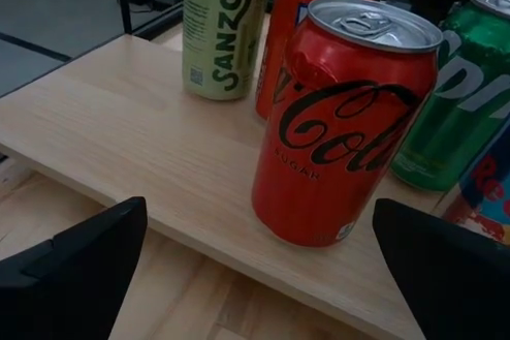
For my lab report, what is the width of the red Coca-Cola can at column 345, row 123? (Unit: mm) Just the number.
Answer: 59
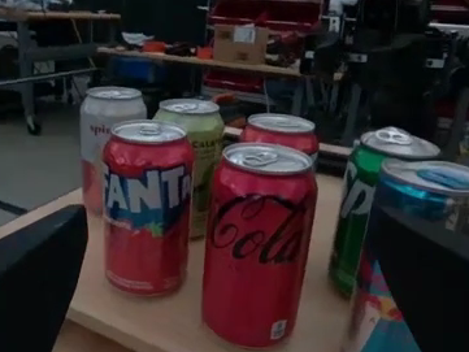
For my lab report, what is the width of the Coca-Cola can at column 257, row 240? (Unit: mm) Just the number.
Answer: 62
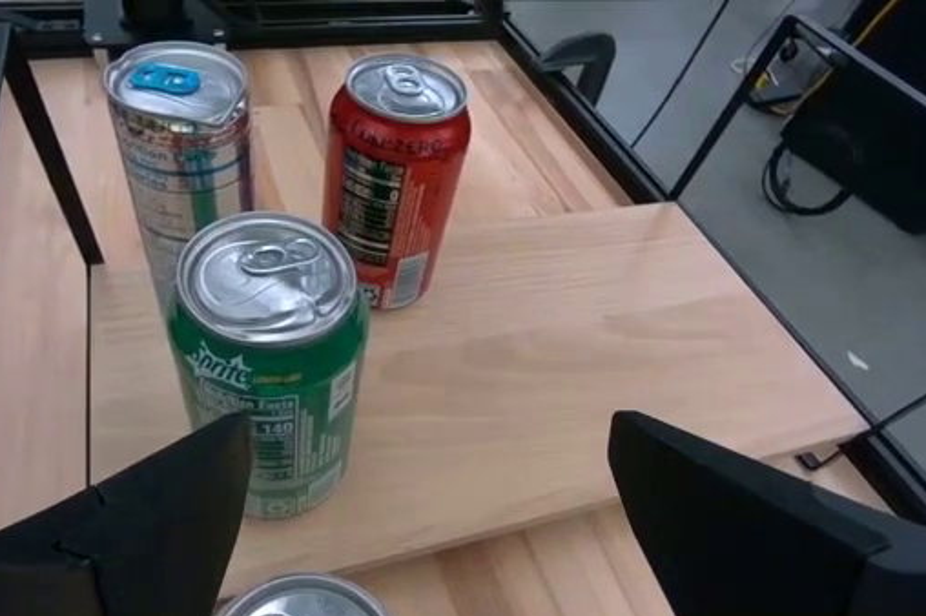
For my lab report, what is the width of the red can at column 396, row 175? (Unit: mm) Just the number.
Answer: 60
